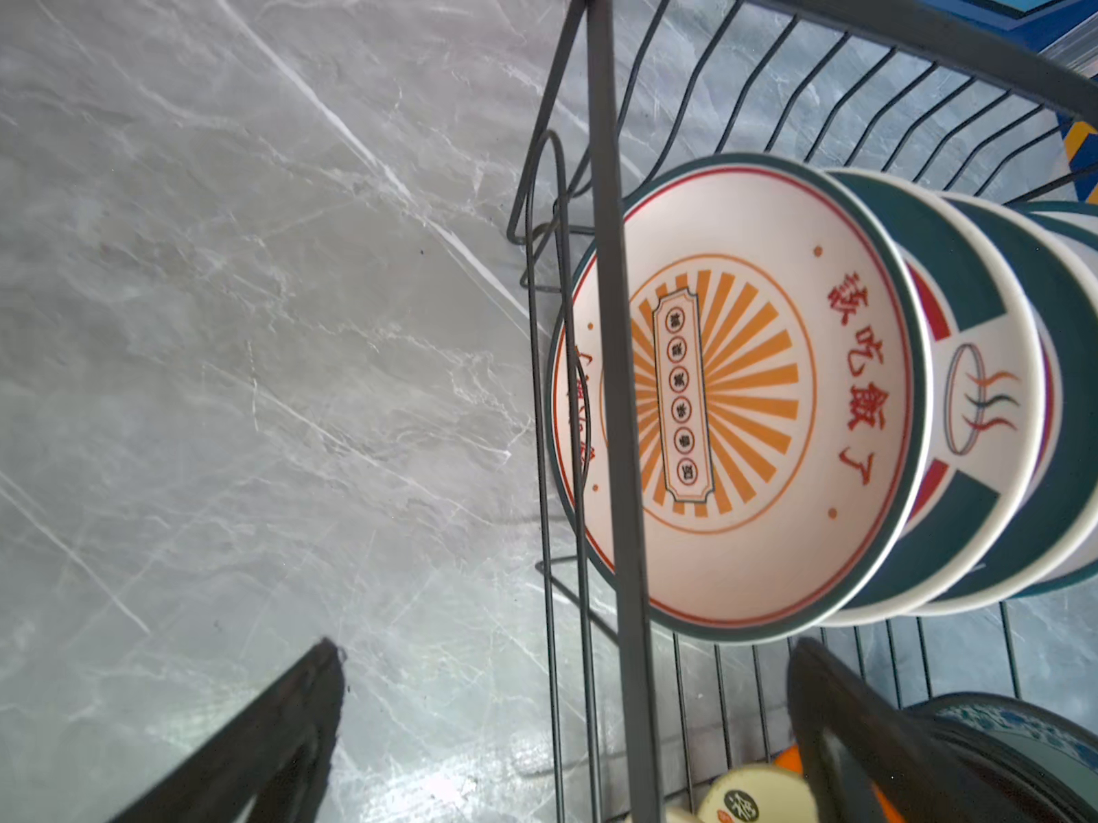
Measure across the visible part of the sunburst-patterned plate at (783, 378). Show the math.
True span ≈ 15.1 cm
Edge pixels: (769, 157), (795, 630)
Apparent span = √((795 − 769)² + (630 − 157)²) = 474 px
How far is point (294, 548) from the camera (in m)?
0.217
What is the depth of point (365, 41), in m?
0.265
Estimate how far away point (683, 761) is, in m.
0.265
